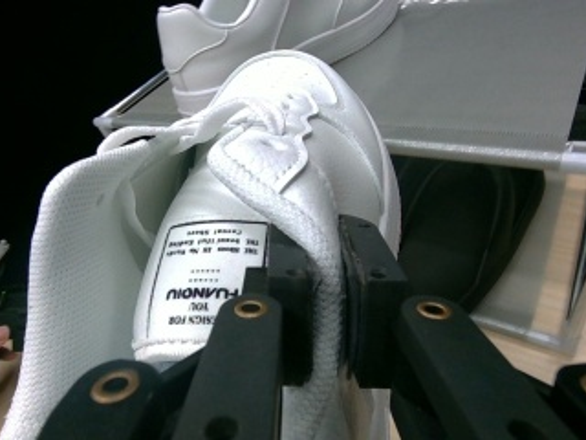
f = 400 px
Prompt: Find the distance between the point at 524,110 and the camera. (in meters) Round it. Just the number.
Response: 0.25

Prompt: I'd like the distance from the camera to the point at 270,202. (in meters) Round it. Just the number.
Response: 0.10

Prompt: What's the range from the camera to the point at 390,319, in meters? Round it. Just the number.
Response: 0.08

